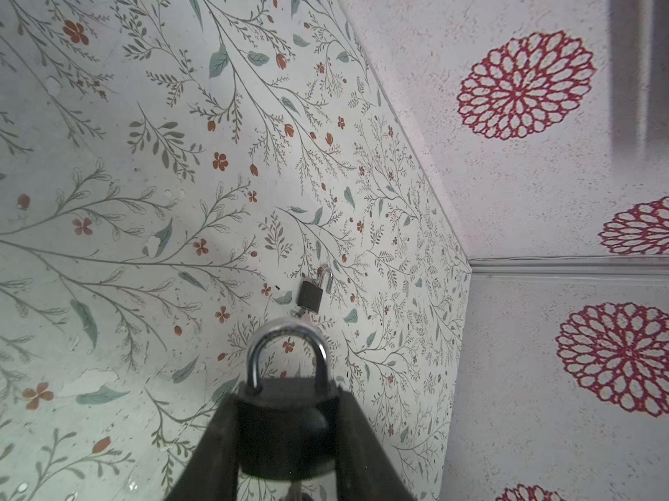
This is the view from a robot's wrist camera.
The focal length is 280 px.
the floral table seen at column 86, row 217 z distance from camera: 6.7 inches
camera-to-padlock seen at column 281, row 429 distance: 3.3 inches
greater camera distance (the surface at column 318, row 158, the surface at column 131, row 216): the surface at column 318, row 158
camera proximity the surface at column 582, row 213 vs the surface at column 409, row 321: the surface at column 409, row 321
